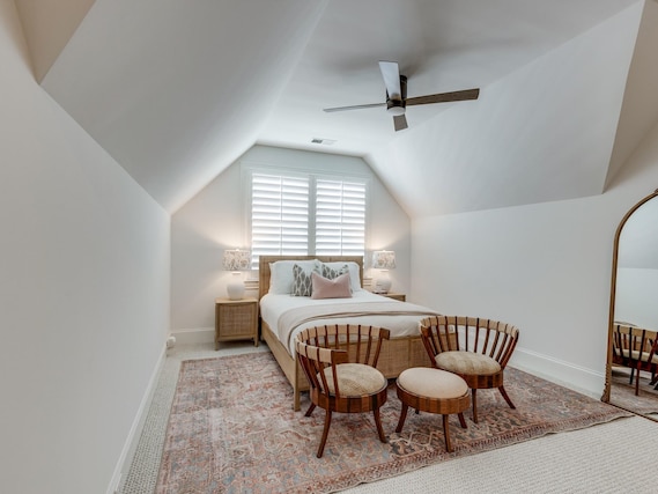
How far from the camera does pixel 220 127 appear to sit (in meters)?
2.49

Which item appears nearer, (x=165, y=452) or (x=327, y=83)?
(x=165, y=452)

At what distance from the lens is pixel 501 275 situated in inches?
161

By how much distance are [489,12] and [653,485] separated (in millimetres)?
2916

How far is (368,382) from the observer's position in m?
2.24

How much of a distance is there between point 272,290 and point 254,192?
4.73 ft

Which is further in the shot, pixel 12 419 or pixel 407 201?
pixel 407 201

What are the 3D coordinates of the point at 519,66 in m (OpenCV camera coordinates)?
(1.57, -1.48, 2.76)

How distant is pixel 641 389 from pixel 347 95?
11.9 ft

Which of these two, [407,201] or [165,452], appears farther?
[407,201]

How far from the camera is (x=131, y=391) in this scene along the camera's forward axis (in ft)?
6.89

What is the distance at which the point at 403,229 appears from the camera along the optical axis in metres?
5.75

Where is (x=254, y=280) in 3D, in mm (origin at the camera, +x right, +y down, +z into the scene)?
(-1068, 485, 4756)

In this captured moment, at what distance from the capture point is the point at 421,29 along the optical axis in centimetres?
225

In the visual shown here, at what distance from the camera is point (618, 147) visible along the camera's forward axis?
2.74 meters

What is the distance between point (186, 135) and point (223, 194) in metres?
2.65

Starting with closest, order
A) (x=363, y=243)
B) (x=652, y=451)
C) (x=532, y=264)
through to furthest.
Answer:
1. (x=652, y=451)
2. (x=532, y=264)
3. (x=363, y=243)

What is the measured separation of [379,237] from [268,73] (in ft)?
12.1

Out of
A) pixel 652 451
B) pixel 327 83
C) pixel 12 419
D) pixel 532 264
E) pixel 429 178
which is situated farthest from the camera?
pixel 429 178

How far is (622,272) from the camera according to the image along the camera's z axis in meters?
2.91

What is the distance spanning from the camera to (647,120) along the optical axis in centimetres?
264

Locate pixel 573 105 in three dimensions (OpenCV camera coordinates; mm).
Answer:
(1976, -1142, 2725)

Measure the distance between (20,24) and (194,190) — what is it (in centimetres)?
338
